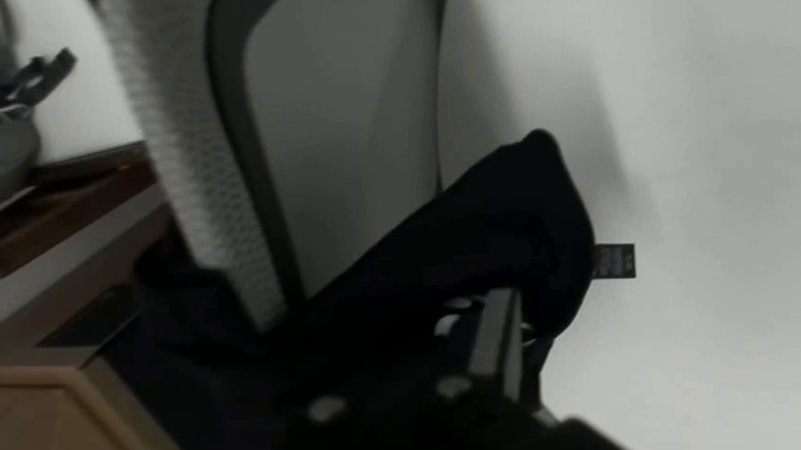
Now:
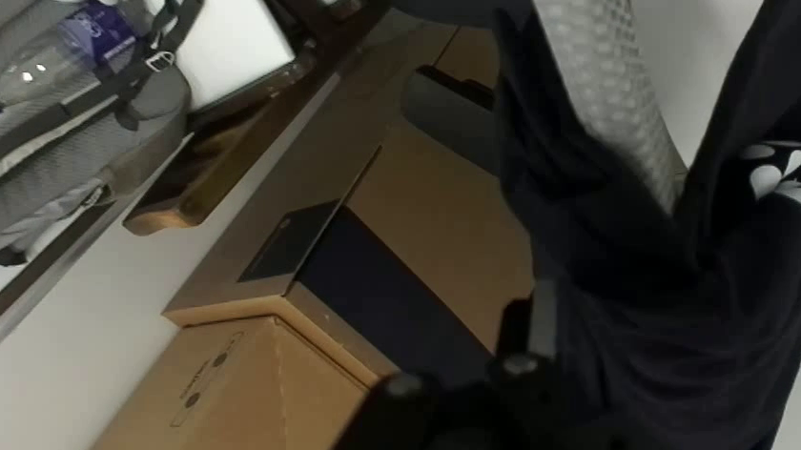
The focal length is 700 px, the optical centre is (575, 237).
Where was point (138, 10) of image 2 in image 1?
[3, 62]
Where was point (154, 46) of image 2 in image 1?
[11, 97]
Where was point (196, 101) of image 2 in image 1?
[42, 157]
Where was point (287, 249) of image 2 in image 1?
[101, 320]
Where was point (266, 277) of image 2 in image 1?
[67, 346]
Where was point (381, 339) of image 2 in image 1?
[181, 431]
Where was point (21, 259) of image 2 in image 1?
out of view
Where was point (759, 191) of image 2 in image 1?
[438, 331]
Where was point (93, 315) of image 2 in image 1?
out of view
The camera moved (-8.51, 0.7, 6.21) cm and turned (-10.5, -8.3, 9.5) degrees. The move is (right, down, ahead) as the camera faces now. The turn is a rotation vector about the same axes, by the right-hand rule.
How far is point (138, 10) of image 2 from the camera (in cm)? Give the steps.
In image 1: (3, 62)
Lens distortion: small
With the camera's turn undone = (3, 62) rotated by (10.5, 8.3, -9.5) degrees = (103, 31)
Parallax in x = 103 - 138 = -35 px
Pixels from centre = 103 - 575 = -472 px
Depth = (focal length * move right - pixels from centre * move ahead) / parallax = (700 * (-8.51) - (-472) * 6.21) / (-35) = (-5957 - (-2931.12)) / (-35) = -3025.88 / (-35) = 86.5 cm
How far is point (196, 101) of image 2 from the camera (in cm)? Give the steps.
In image 1: (42, 157)
Lens distortion: small
With the camera's turn undone = (42, 157) rotated by (10.5, 8.3, -9.5) degrees = (161, 114)
Parallax in x = 161 - 196 = -35 px
Pixels from centre = 161 - 575 = -414 px
Depth = (focal length * move right - pixels from centre * move ahead) / parallax = (700 * (-8.51) - (-414) * 6.21) / (-35) = (-5957 - (-2570.94)) / (-35) = -3386.06 / (-35) = 96.7 cm
